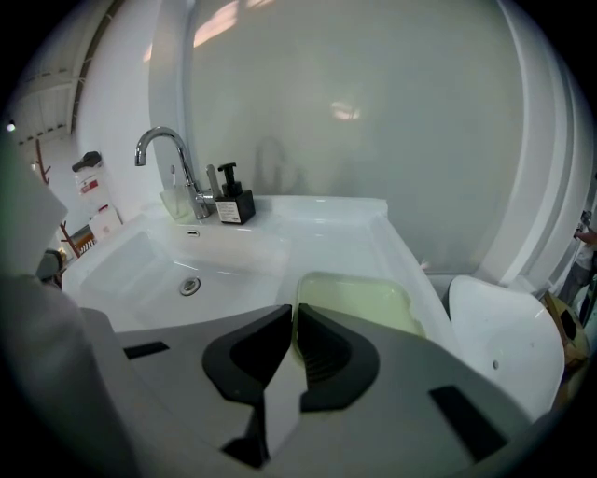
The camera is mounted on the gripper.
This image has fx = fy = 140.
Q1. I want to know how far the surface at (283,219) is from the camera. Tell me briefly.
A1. In camera coordinates, the surface at (283,219) has a depth of 353 millimetres.

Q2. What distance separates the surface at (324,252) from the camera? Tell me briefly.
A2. From the lens, the surface at (324,252) is about 254 millimetres away.

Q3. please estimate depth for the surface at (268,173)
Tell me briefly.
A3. From the lens, the surface at (268,173) is about 466 millimetres away.

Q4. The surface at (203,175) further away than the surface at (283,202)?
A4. yes

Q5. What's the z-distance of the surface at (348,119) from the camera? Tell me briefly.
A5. Measured from the camera, the surface at (348,119) is 330 millimetres away.

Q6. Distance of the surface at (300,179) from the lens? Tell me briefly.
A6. The camera sees the surface at (300,179) at a depth of 458 millimetres.

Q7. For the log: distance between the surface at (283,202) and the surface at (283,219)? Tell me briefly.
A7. The distance from the surface at (283,202) to the surface at (283,219) is 53 millimetres.

